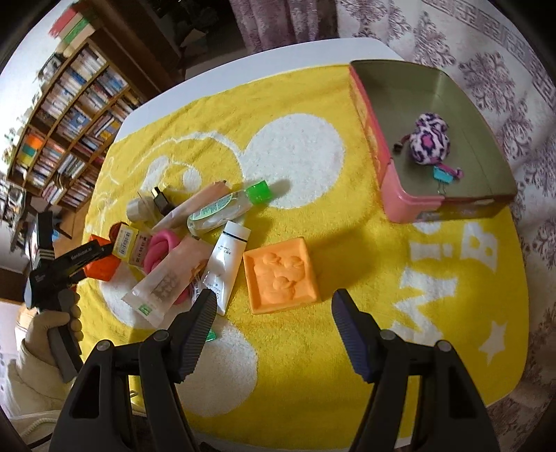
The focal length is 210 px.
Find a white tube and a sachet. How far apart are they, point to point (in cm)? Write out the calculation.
White tube: at (228, 264), depth: about 20.9 cm
Sachet: at (167, 282), depth: about 19.0 cm
Offset in the image plane: about 6.2 cm
Depth offset = 20.9 - 19.0 = 1.9 cm
Total distance = sqrt(offset in the image plane^2 + depth offset^2) = sqrt(6.2^2 + 1.9^2) = 6.5 cm
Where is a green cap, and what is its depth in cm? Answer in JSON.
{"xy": [259, 192], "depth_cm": 21.6}
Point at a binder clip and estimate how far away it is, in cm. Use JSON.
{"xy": [443, 176], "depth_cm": 17.2}
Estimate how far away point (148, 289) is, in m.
0.176
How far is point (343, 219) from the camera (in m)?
0.196
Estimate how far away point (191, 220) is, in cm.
22.2
